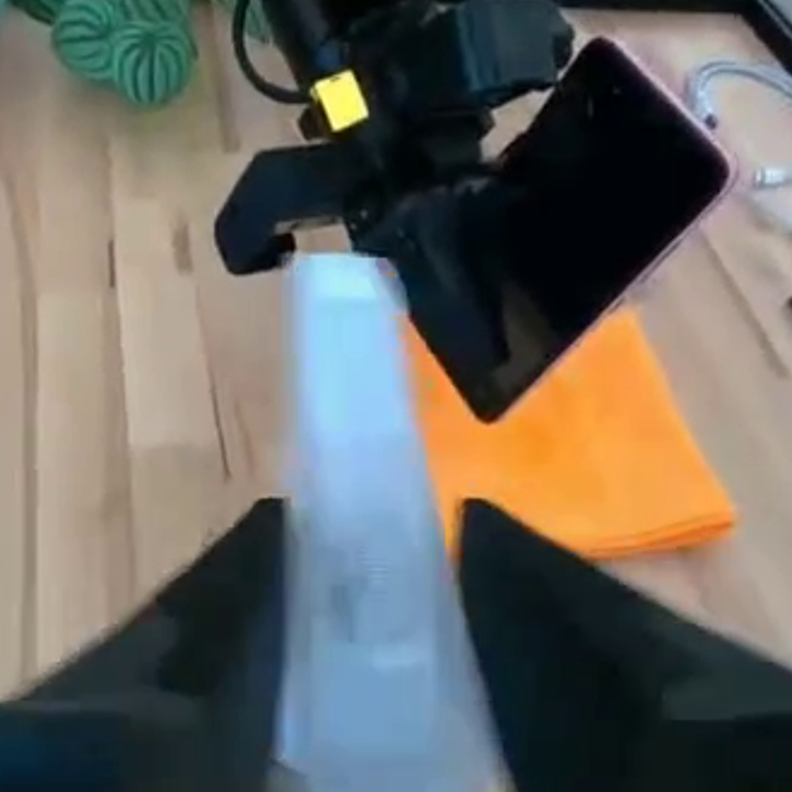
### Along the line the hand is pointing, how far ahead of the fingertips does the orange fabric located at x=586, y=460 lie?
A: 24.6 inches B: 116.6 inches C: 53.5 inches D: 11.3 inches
D

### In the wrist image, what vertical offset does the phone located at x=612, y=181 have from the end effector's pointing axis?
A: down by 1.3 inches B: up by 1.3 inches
B

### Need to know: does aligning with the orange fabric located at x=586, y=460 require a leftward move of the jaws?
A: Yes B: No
B

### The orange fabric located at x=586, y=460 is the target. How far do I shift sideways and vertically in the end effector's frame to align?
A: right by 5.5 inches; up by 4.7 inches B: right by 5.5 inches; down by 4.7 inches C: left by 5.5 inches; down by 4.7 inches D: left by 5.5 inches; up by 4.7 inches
B

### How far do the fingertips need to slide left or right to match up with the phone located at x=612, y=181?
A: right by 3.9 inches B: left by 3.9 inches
A

